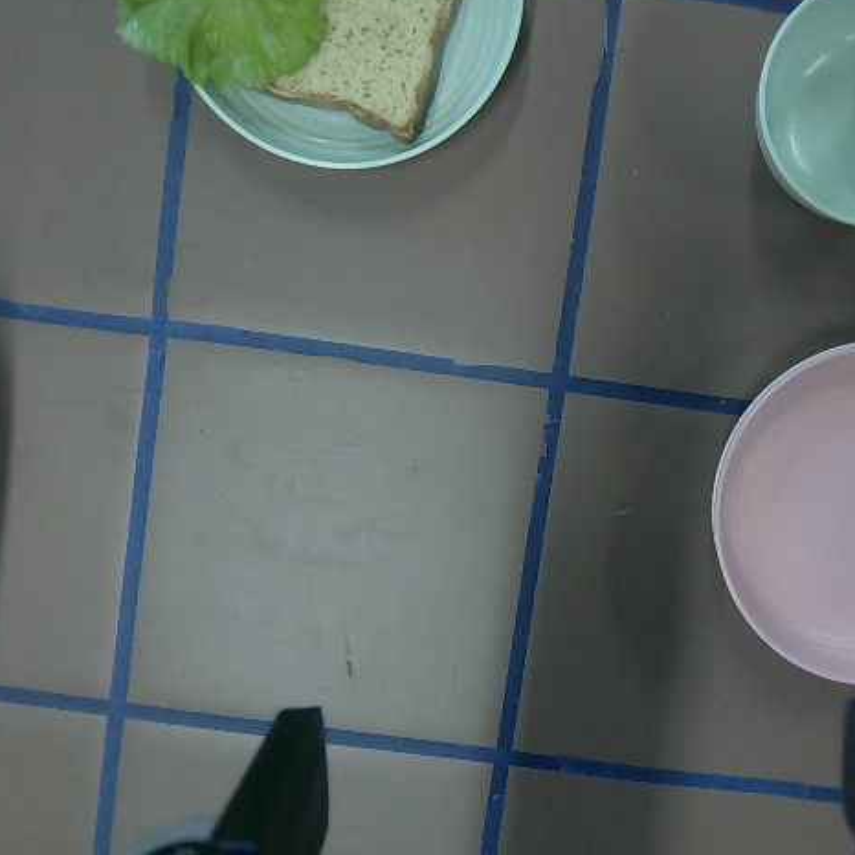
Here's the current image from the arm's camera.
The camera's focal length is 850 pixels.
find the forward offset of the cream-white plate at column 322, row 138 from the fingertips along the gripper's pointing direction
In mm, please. 358 millimetres
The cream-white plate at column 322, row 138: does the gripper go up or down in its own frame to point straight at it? up
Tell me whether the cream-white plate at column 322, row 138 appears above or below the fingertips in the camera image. above
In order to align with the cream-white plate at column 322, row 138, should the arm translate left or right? left
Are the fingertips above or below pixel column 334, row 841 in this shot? above
